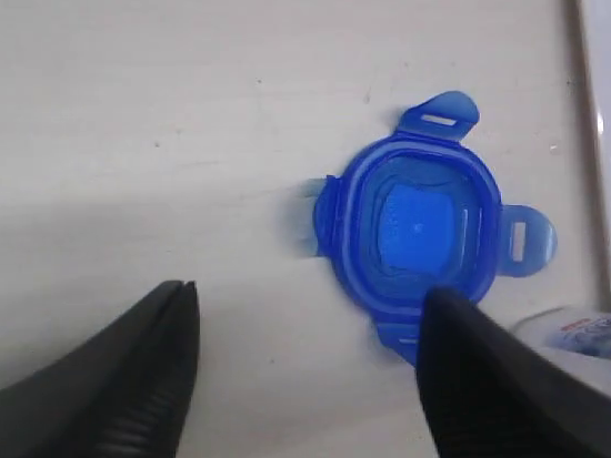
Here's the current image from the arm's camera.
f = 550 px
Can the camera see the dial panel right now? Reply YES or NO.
NO

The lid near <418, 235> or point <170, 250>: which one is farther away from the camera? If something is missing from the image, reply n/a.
lid near <418, 235>

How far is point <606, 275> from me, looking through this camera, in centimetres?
28.1

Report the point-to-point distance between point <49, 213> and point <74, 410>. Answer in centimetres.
14.1

